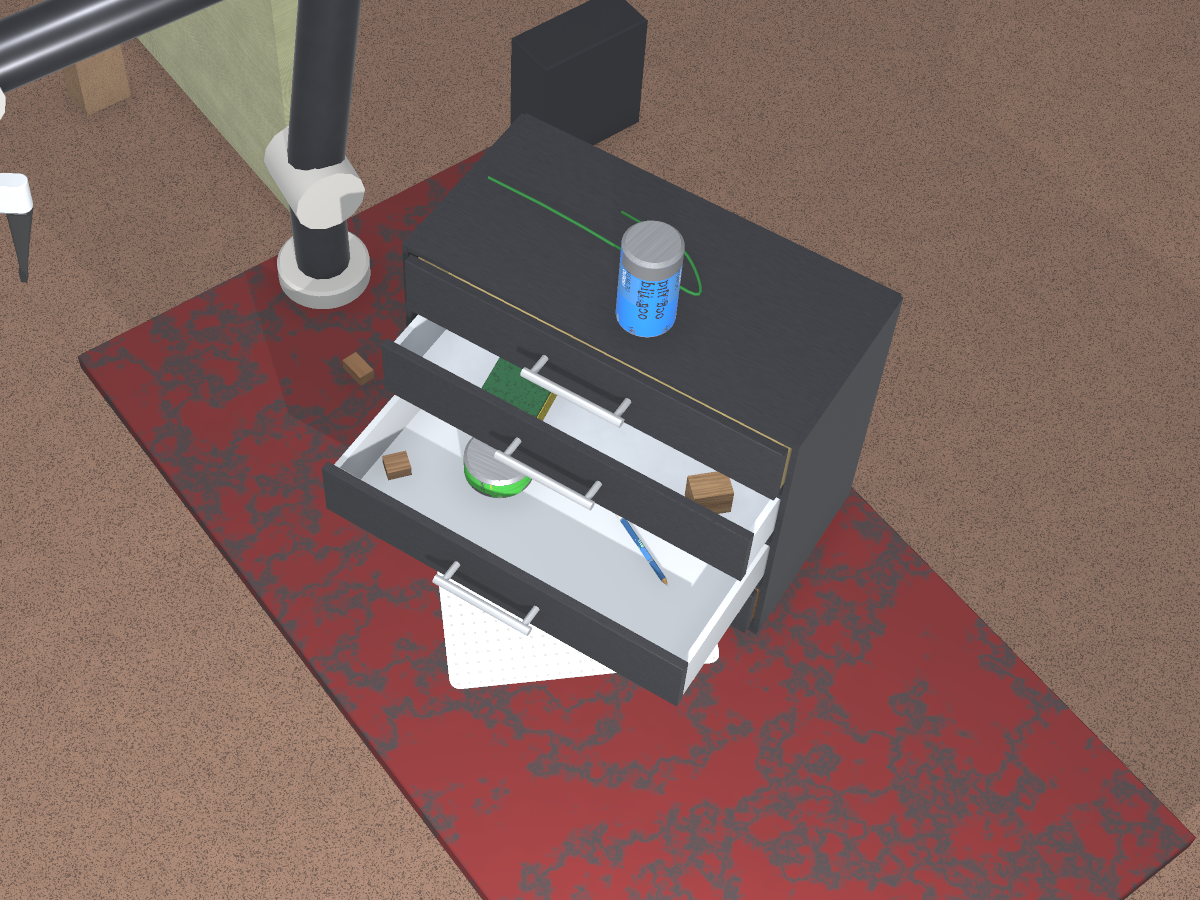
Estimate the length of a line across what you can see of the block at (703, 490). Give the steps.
Actual size ≈ 5.2 cm
Endpoints: (686, 487), (733, 495)
Size in the image = √((733 − 686)² + (495 − 487)²) = 48 px
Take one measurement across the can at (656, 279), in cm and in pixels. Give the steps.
Actual size ≈ 6.3 cm
Endpoints: (619, 276), (679, 281)
Size in the image = √((679 − 619)² + (281 − 276)²) = 60 px
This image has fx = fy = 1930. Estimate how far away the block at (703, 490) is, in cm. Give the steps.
Distance from the camera = focal length × actual size ÷ size in the image = 1930 × 5.2 ÷ 48 = 209.1 cm
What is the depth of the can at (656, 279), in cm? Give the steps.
Distance from the camera = focal length × actual size ÷ size in the image = 1930 × 6.3 ÷ 60 = 202.7 cm
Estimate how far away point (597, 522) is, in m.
2.284
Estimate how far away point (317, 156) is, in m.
2.388
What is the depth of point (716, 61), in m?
4.245
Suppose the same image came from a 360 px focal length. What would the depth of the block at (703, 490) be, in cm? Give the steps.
Distance from the camera = focal length × actual size ÷ size in the image = 360 × 5.2 ÷ 48 = 39.0 cm
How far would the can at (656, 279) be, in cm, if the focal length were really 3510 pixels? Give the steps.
Distance from the camera = focal length × actual size ÷ size in the image = 3510 × 6.3 ÷ 60 = 368.6 cm
